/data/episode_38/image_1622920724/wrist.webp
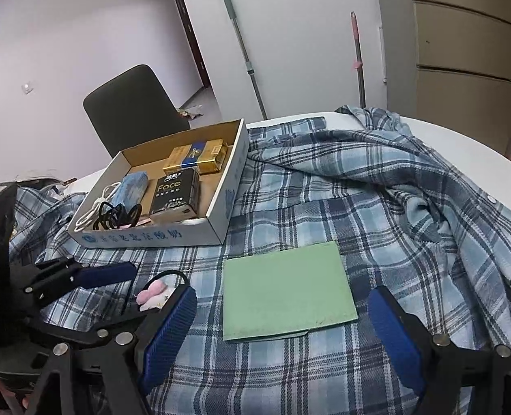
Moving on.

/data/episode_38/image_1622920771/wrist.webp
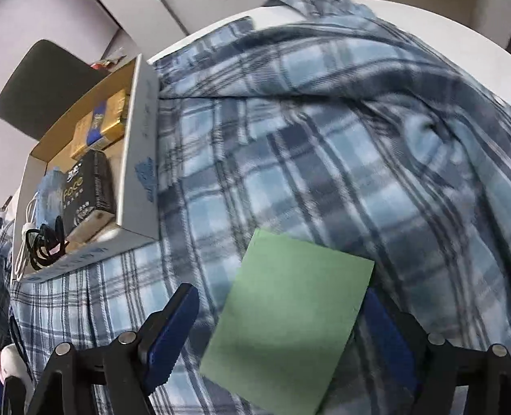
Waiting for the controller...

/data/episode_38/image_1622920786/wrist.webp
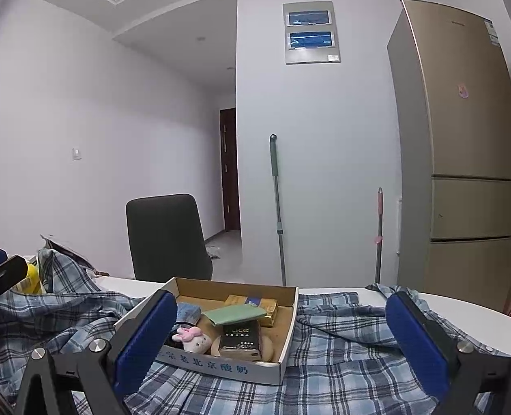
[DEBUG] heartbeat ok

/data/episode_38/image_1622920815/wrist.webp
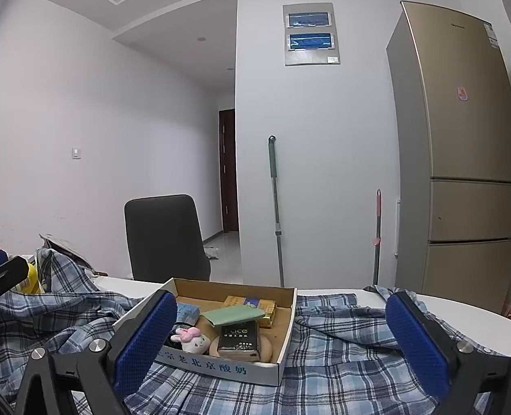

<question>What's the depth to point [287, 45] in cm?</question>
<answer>130 cm</answer>
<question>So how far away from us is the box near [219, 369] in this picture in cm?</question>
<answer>24 cm</answer>
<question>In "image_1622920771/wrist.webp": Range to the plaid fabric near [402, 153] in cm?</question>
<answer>12 cm</answer>
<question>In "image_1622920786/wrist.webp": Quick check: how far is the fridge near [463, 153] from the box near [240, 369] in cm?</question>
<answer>101 cm</answer>
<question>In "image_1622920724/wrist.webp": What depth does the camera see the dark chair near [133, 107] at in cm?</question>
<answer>94 cm</answer>
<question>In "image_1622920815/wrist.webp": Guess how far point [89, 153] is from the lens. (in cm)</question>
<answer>169 cm</answer>
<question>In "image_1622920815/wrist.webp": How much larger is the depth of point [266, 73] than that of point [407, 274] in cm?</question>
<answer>30 cm</answer>
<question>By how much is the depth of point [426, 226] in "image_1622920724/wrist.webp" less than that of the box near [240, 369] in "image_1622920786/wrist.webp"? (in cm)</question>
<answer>8 cm</answer>
